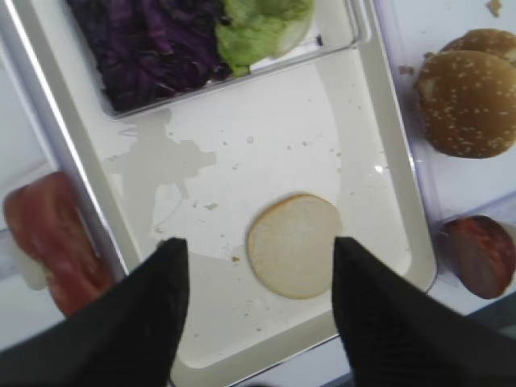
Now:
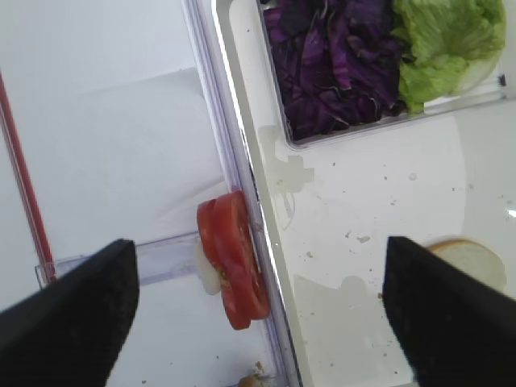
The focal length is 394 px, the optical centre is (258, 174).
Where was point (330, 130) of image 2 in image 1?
[154, 97]
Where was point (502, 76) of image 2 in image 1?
[319, 36]
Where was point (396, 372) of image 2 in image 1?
[258, 329]
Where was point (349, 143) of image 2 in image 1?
[183, 110]
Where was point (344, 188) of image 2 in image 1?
[185, 157]
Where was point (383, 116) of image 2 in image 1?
[209, 80]
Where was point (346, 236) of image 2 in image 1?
[193, 206]
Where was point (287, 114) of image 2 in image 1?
[105, 83]
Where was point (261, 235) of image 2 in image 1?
[95, 218]
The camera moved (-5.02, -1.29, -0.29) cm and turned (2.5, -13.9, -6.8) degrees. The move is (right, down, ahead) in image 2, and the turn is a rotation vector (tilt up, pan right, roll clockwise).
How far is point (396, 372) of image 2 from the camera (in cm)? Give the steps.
Match in image 1: (258, 329)
Lens distortion: small
With the camera's turn undone = (258, 329) rotated by (-2.5, 13.9, 6.8) degrees = (336, 358)
Disparity in x = 336 - 396 = -60 px
Pixels from centre = 336 - 258 = 78 px
Depth = (focal length * move right - pixels from centre * move ahead) / disparity = (394 * (-5.02) - 78 * (-0.29)) / (-60) = (-1977.88 - (-22.62)) / (-60) = -1955.26 / (-60) = 32.6 cm
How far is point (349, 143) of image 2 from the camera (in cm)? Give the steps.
Match in image 1: (183, 110)
Lens distortion: small
With the camera's turn undone = (183, 110) rotated by (-2.5, 13.9, 6.8) degrees = (286, 126)
Disparity in x = 286 - 349 = -63 px
Pixels from centre = 286 - 258 = 28 px
Depth = (focal length * move right - pixels from centre * move ahead) / disparity = (394 * (-5.02) - 28 * (-0.29)) / (-63) = (-1977.88 - (-8.12)) / (-63) = -1969.76 / (-63) = 31.3 cm
